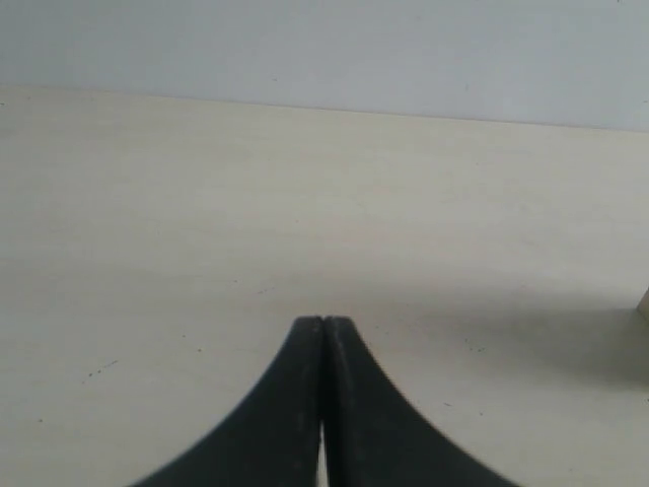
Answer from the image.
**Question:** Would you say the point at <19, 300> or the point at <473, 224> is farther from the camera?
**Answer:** Checking the point at <19, 300> against the point at <473, 224>, the farther from the camera turns out to be the point at <473, 224>.

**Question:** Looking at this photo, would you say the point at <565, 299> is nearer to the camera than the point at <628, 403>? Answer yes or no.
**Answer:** No

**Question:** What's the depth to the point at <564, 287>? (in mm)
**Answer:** The camera's distance to the point at <564, 287> comes out to 414 millimeters.

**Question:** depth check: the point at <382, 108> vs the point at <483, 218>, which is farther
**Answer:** Of the point at <382, 108> and the point at <483, 218>, the one farther from the camera is the point at <382, 108>.

